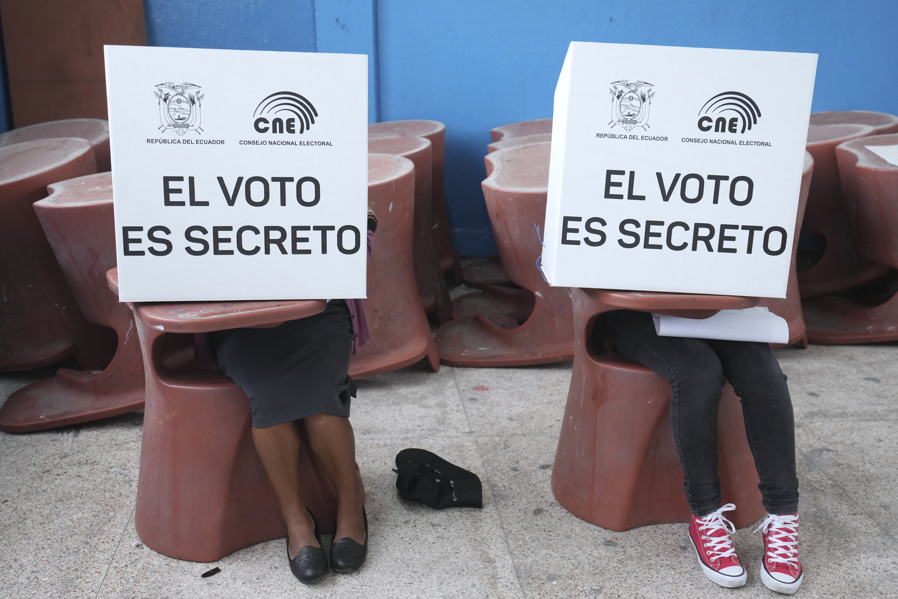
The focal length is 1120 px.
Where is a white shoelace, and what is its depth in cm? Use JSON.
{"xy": [714, 526], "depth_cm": 231.0}
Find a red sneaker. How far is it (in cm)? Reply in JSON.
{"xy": [717, 548], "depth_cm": 229.9}
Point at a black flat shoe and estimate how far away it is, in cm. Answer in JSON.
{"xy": [308, 559], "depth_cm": 230.8}
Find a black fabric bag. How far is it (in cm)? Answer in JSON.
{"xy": [435, 480], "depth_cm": 258.5}
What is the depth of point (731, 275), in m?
2.210
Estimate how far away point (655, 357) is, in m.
2.326
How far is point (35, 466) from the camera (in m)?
2.778
